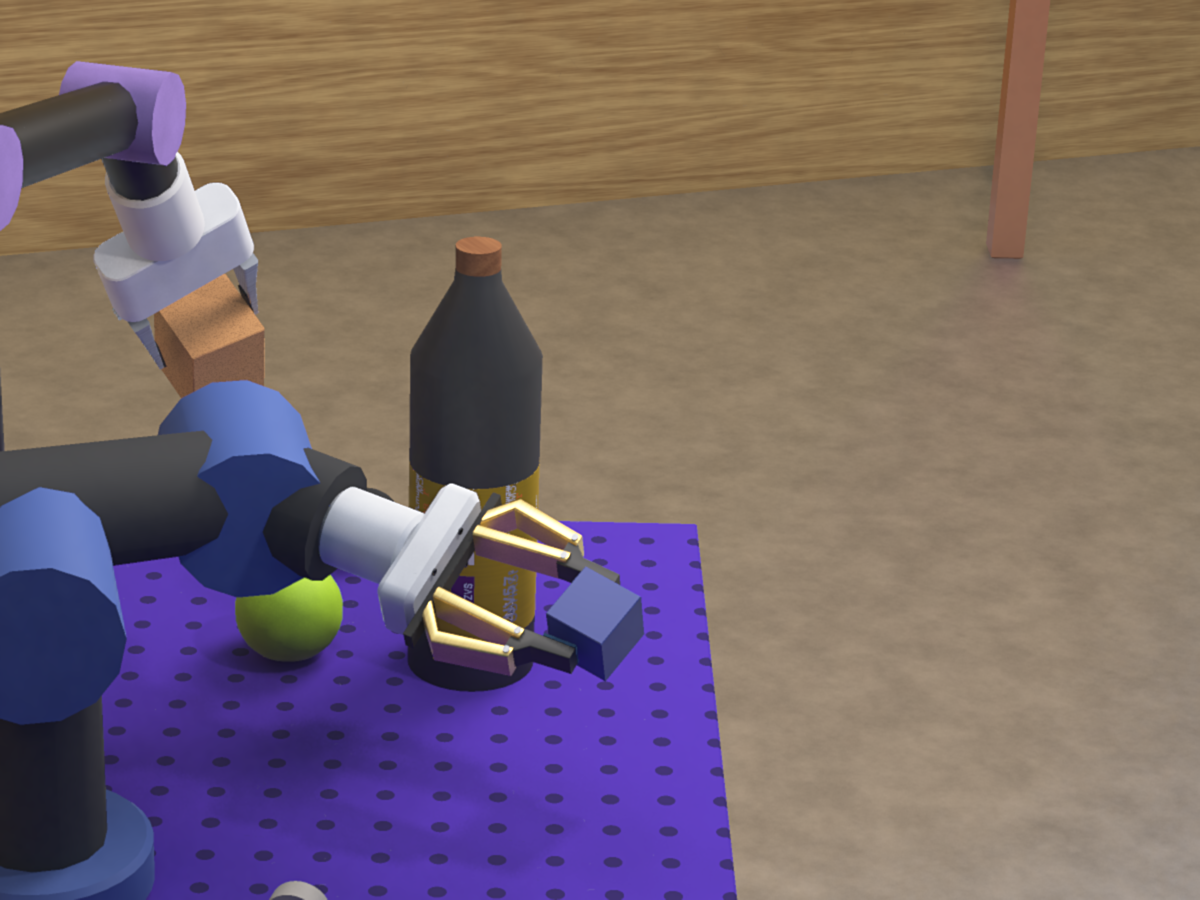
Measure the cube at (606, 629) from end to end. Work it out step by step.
Real size ≈ 5.5 cm
Endpoints: (563, 594), (631, 649)
Size in pixels = √((631 - 563)² + (649 - 594)²) = 87 px
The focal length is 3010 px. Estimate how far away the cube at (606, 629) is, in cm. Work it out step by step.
Distance = focal length × real size / size in pixels = 3010 × 5.5 / 87 = 190.3 cm
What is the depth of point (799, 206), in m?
5.002
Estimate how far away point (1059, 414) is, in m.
4.295
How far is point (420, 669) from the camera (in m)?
2.066
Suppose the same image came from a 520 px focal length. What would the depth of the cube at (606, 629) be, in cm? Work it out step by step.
Distance = focal length × real size / size in pixels = 520 × 5.5 / 87 = 32.9 cm
